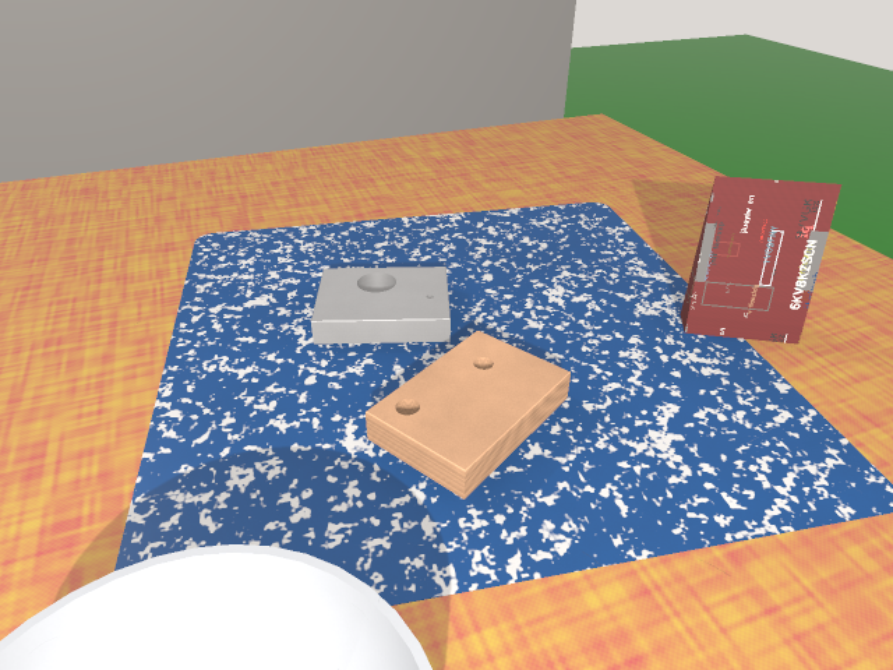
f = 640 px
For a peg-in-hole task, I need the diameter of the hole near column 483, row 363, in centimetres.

1 cm.

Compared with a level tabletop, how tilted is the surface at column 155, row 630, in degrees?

55°.

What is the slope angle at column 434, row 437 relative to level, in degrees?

0°.

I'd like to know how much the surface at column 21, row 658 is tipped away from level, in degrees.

81°.

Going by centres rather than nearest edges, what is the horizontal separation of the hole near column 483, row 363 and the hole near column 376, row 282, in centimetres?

10 cm.

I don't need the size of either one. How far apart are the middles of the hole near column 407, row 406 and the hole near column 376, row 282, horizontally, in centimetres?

12 cm.

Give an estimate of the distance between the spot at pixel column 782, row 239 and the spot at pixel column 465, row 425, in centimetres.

20 cm.

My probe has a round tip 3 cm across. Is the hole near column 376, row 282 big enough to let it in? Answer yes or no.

No.

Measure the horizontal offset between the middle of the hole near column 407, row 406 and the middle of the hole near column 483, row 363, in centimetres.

5 cm.

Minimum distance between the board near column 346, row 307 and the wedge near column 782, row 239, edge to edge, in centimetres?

13 cm.

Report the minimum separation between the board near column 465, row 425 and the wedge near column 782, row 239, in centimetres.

9 cm.

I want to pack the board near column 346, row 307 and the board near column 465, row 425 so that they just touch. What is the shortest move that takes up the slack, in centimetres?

2 cm.

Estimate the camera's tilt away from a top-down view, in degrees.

55°.

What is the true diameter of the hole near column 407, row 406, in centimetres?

1 cm.

